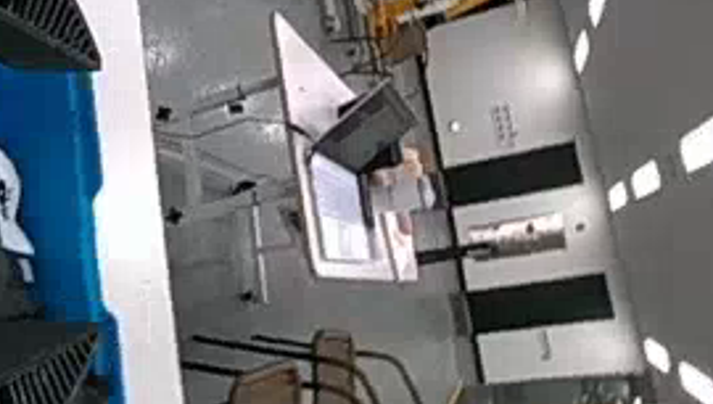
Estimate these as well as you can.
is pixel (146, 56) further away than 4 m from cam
No

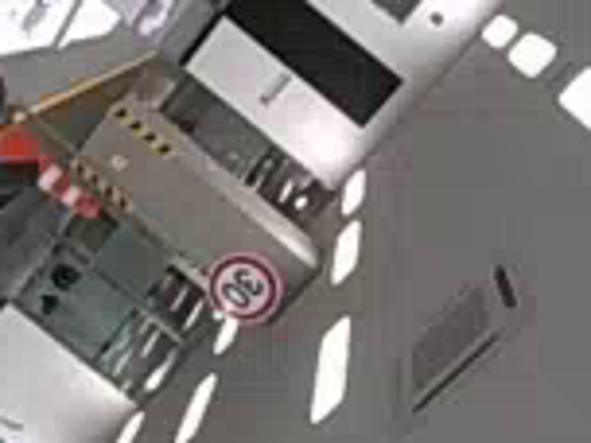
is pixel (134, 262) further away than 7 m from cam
Yes

